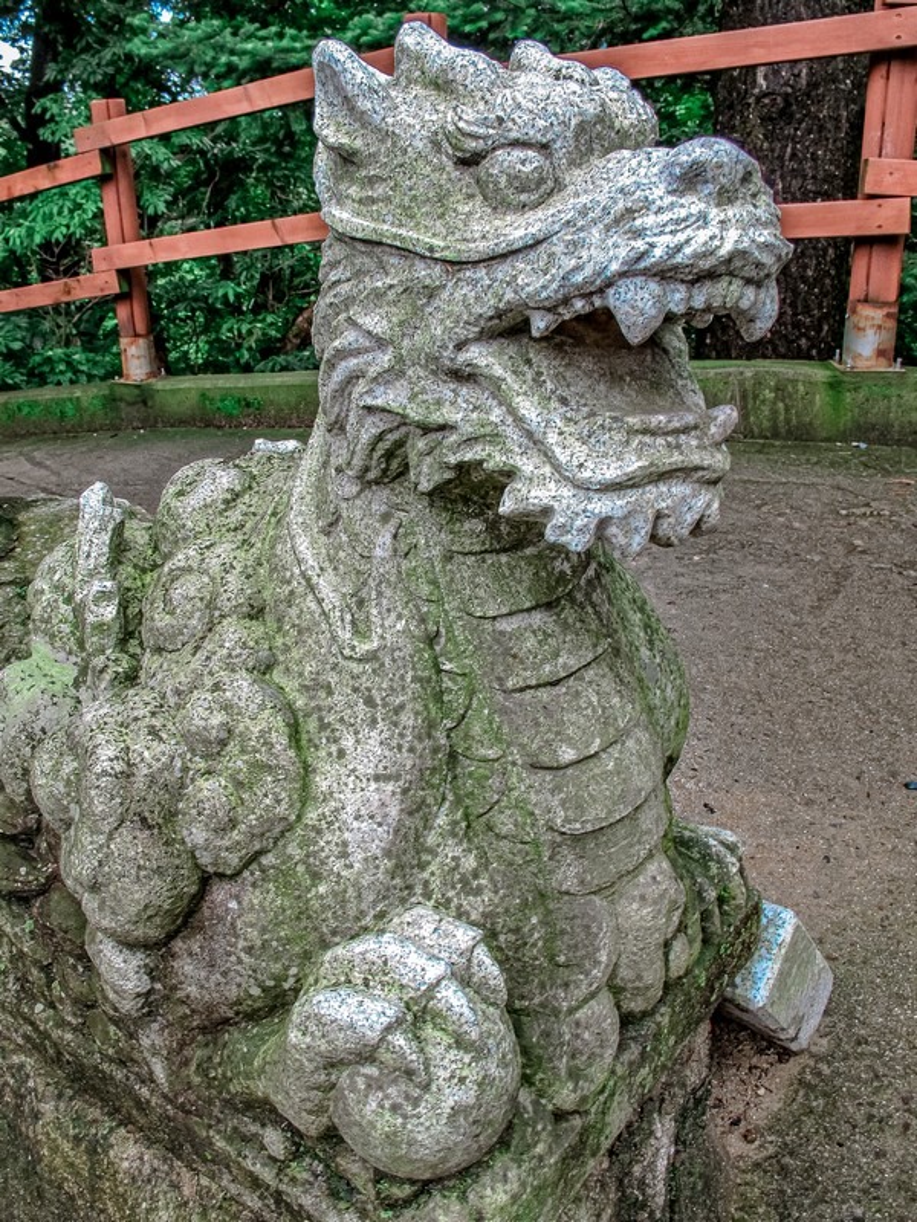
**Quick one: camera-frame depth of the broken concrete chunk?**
Its depth is about 2.30 m.

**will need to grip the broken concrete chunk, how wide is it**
It's about 0.12 m across.

